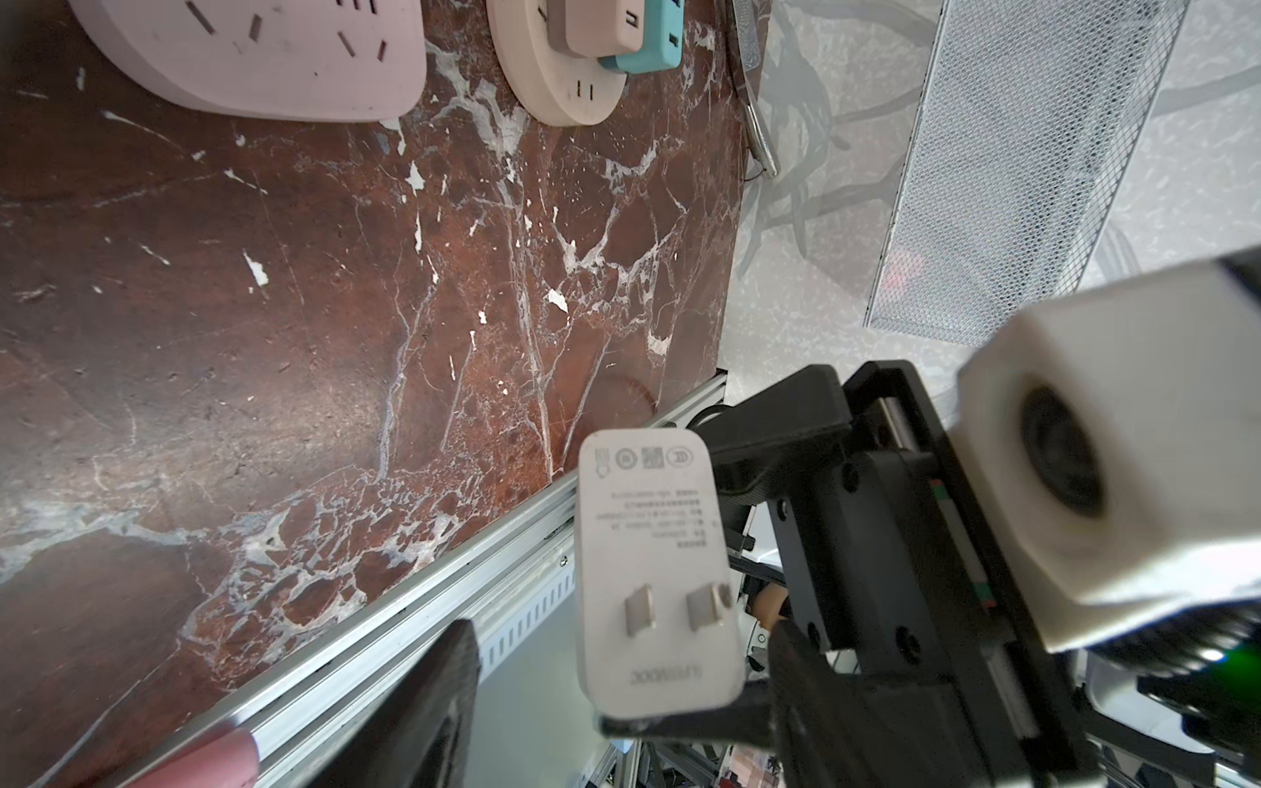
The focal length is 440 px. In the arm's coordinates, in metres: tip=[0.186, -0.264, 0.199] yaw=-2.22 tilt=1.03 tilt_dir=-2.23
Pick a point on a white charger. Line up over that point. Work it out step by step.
White charger: pixel (659, 633)
Going straight down, the gripper lands at: (624, 648)
Offset right in the picture ≈ 0.001 m
Offset up in the picture ≈ 0.009 m
Picture right, in the arm's axes = (cos(yaw), sin(yaw)) = (cos(-2.22), sin(-2.22)) = (-0.605, -0.797)
Picture up, in the arm's axes = (-sin(yaw), cos(yaw)) = (0.797, -0.605)
Move = offset right × picture right + offset up × picture up = 0.001 × (-0.605, -0.797) + 0.009 × (0.797, -0.605) = (0.007, -0.006) m
New position = tip + move = (0.186, -0.264) + (0.007, -0.006) = (0.193, -0.270) m
Length of the move = √(0.007² + (-0.006)²) = 0.009 m
Already lined up (within 0.02 m)? 0.009 < 0.02, so yes
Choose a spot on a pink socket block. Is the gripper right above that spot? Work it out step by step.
Pink socket block: pixel (278, 58)
Going straight down, the gripper lands at: (624, 648)
Offset right in the picture ≈ 0.043 m, ignoring height (the point only appears left of the landing spot because of the viewpoint)
Offset up in the picture ≈ 0.114 m
Picture right, in the arm's axes = (cos(yaw), sin(yaw)) = (cos(-2.22), sin(-2.22)) = (-0.605, -0.797)
Picture up, in the arm's axes = (-sin(yaw), cos(yaw)) = (0.797, -0.605)
Move = offset right × picture right + offset up × picture up = 0.043 × (-0.605, -0.797) + 0.114 × (0.797, -0.605) = (0.065, -0.103) m
New position = tip + move = (0.186, -0.264) + (0.065, -0.103) = (0.251, -0.367) m
Length of the move = √(0.065² + (-0.103)²) = 0.122 m
Lined up (within 0.02 m)? 0.122 ≥ 0.02, so no
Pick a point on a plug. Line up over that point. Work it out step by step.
Plug: pixel (593, 28)
Going straight down, the gripper lands at: (624, 648)
Offset right in the picture ≈ 0.177 m, ignoring height (the point only appears left of the landing spot because of the viewpoint)
Offset up in the picture ≈ 0.139 m
Picture right, in the arm's axes = (cos(yaw), sin(yaw)) = (cos(-2.22), sin(-2.22)) = (-0.605, -0.797)
Picture up, in the arm's axes = (-sin(yaw), cos(yaw)) = (0.797, -0.605)
Move = offset right × picture right + offset up × picture up = 0.177 × (-0.605, -0.797) + 0.139 × (0.797, -0.605) = (0.004, -0.225) m
New position = tip + move = (0.186, -0.264) + (0.004, -0.225) = (0.190, -0.489) m
Length of the move = √(0.004² + (-0.225)²) = 0.225 m
Already lined up (within 0.02 m)? 0.225 ≥ 0.02, so no
